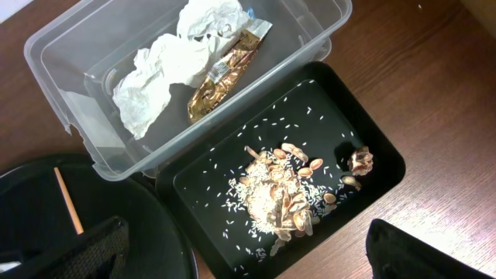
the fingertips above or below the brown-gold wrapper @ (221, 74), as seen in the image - below
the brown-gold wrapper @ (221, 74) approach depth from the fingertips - 10.7 inches
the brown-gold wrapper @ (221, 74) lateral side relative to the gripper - left
